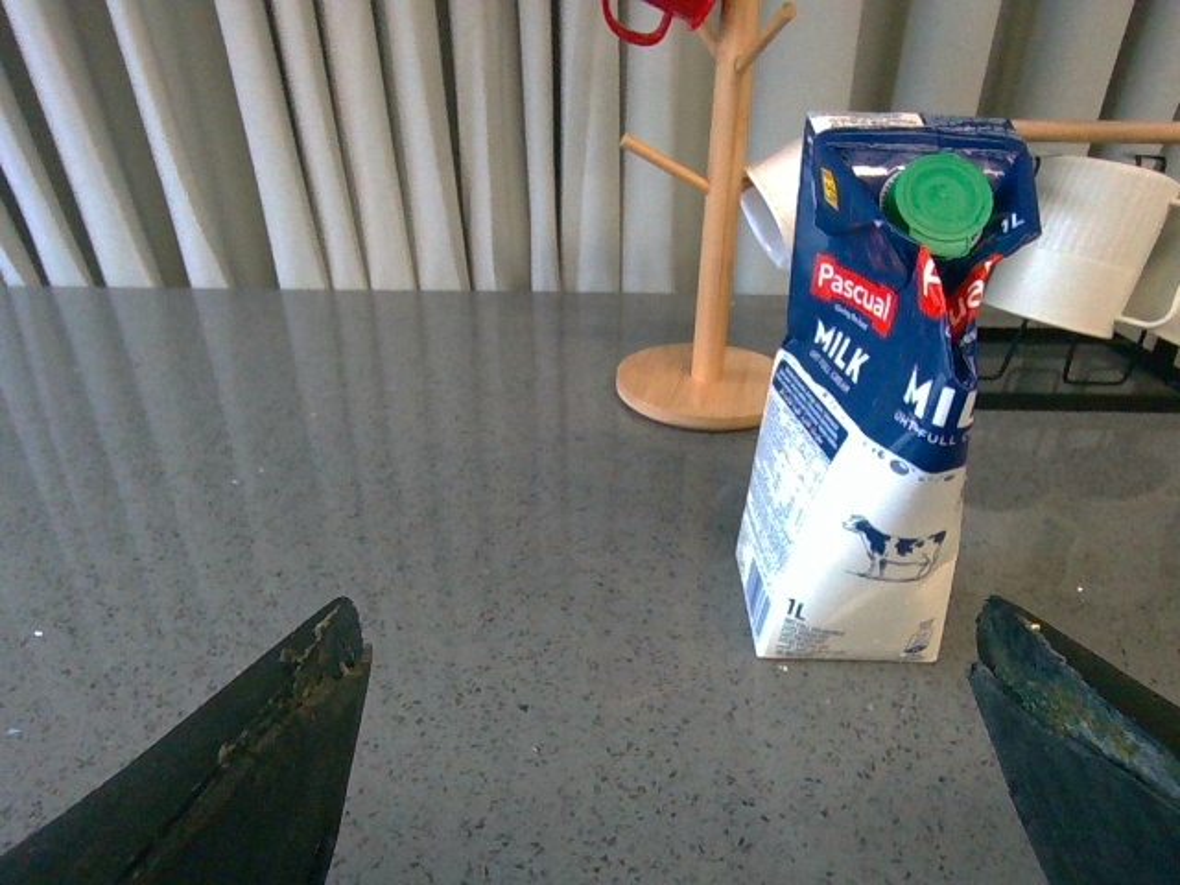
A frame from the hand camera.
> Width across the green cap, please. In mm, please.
From the image, the width of the green cap is estimated at 30mm.
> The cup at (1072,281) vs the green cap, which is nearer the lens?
Out of the cup at (1072,281) and the green cap, closest to the camera is the green cap.
